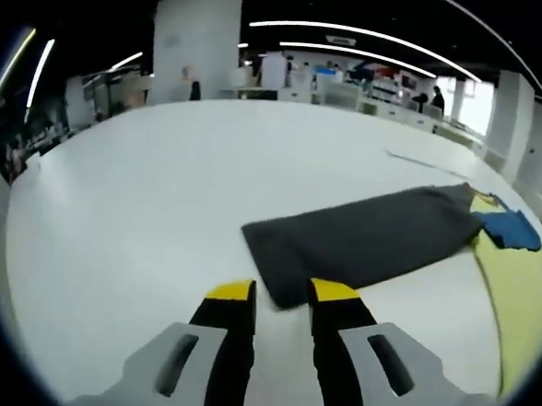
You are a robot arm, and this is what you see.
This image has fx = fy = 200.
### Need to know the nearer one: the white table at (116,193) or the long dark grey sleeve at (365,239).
Closer: the long dark grey sleeve

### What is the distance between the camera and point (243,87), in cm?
About 211.4 cm.

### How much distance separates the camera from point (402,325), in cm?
About 10.0 cm from the camera.

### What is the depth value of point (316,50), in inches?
Maybe 185.0 in.

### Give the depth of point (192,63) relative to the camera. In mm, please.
I'd estimate 1905 mm.

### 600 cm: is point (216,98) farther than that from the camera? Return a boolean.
false

